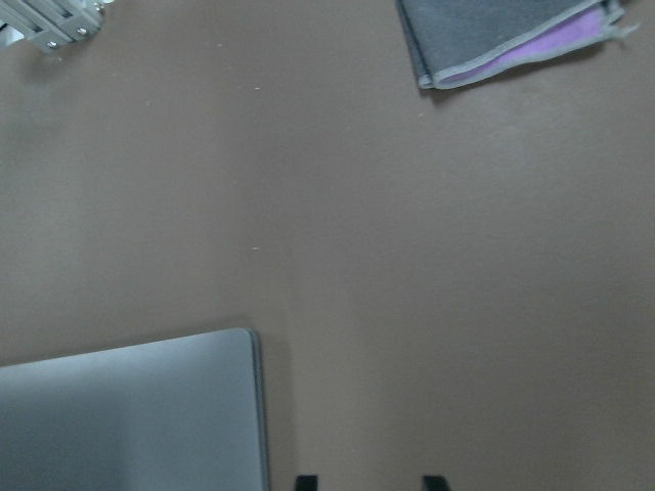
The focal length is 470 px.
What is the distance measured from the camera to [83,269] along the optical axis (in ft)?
1.22

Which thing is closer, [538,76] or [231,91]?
[538,76]

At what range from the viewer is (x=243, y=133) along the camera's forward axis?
0.35 m

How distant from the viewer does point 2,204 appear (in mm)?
418

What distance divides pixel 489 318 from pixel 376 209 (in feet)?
0.32

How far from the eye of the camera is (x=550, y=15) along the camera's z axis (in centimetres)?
28.8

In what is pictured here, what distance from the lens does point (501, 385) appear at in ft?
0.86

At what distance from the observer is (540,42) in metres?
0.29

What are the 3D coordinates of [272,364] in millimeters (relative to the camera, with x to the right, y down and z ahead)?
(-36, 78, 306)

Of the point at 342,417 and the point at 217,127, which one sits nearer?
the point at 342,417

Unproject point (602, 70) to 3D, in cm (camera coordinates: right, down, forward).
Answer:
(16.3, -10.3, 28.0)

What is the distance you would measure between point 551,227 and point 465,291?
6.0 cm

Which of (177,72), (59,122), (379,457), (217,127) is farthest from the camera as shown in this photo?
(59,122)

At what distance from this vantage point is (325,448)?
28.4 cm

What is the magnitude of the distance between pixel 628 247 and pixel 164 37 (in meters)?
0.38

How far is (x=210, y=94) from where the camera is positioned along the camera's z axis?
1.215 feet

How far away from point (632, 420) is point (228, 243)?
26.1cm

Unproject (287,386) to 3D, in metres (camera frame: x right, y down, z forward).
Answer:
(-0.026, 0.090, 0.300)

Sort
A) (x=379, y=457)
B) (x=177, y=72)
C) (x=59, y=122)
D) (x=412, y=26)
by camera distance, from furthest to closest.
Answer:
(x=59, y=122)
(x=177, y=72)
(x=412, y=26)
(x=379, y=457)

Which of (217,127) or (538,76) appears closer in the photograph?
(538,76)

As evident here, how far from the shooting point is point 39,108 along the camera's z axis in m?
0.43

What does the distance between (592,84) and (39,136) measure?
1.438 ft

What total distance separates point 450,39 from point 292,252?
171 mm
